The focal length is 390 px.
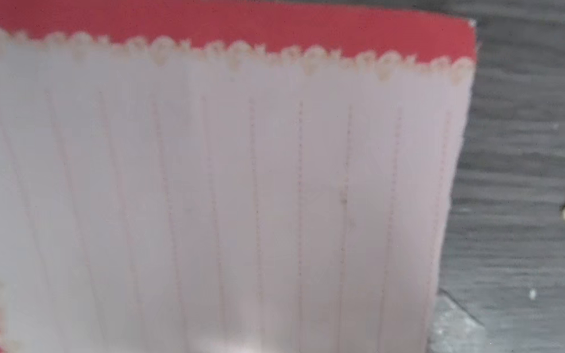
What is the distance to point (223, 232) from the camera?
0.08 meters

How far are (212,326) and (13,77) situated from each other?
0.184 feet

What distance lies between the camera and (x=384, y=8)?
2.78 inches

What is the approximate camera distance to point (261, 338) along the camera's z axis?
87 millimetres

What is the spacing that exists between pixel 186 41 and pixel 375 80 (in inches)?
1.34

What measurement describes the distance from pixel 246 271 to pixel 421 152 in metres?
0.04

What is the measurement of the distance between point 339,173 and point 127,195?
41 millimetres

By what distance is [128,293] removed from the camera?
8.4 cm

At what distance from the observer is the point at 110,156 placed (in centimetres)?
7.8

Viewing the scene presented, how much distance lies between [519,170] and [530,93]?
0.01 m

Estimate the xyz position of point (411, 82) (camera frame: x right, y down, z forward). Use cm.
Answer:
(2.5, -1.7, 7.3)

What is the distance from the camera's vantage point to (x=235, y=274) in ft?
0.27

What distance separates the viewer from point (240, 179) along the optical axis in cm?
7.8

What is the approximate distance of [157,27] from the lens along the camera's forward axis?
7.2 cm

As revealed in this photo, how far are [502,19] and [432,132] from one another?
0.02 meters

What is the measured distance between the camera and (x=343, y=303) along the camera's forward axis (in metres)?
0.09

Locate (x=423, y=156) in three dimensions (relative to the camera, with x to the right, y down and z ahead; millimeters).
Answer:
(29, -4, 76)

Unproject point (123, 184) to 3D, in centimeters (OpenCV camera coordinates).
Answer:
(-2.9, 0.2, 7.9)
